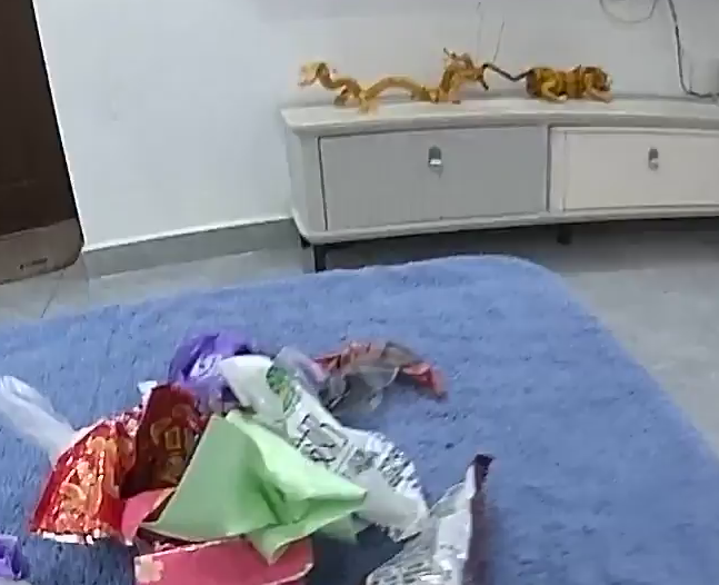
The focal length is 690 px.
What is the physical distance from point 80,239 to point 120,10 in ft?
2.786

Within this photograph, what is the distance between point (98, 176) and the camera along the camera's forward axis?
1.736m

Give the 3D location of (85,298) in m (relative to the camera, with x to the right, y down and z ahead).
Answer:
(-0.725, 0.002, 1.717)

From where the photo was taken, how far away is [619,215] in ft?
5.692

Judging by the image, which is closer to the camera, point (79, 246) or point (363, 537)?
point (363, 537)

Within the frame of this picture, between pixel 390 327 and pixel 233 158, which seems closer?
pixel 390 327

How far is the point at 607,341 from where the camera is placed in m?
0.432

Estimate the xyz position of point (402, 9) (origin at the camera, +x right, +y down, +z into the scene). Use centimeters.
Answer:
(13.4, -74.2, 168.5)

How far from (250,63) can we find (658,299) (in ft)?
3.784

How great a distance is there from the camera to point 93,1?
1.543 meters

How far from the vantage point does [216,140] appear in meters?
1.749

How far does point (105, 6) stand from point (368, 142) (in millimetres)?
756

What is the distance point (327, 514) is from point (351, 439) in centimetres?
4.1

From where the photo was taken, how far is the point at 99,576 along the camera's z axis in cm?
26.2

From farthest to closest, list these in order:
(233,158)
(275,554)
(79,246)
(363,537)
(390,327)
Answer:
(79,246) → (233,158) → (390,327) → (363,537) → (275,554)

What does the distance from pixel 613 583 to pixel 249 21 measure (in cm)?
164.5

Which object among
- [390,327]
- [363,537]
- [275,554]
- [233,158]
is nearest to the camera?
[275,554]

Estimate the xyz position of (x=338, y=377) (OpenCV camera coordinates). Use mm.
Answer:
(-11, 47, 374)

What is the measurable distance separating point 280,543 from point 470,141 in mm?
1459

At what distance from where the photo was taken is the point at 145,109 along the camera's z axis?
1.685 m

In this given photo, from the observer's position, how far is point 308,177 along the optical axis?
5.082ft

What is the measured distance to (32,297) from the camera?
1.767m

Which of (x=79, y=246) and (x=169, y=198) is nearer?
(x=169, y=198)
